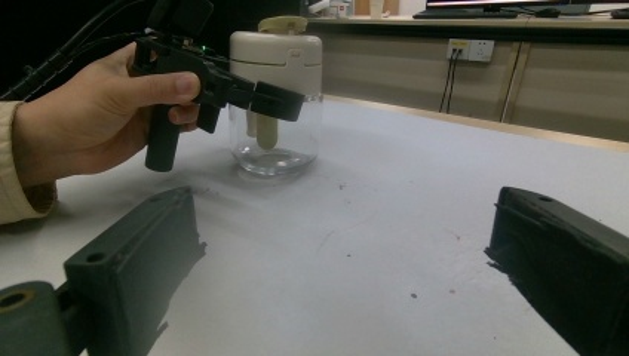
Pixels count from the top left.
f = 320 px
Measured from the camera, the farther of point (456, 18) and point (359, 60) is point (359, 60).
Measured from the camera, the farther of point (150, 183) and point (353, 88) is point (353, 88).
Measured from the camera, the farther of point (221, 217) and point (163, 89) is point (221, 217).
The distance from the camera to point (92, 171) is 25.1 cm.
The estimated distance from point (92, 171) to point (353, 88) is 151.6 cm.
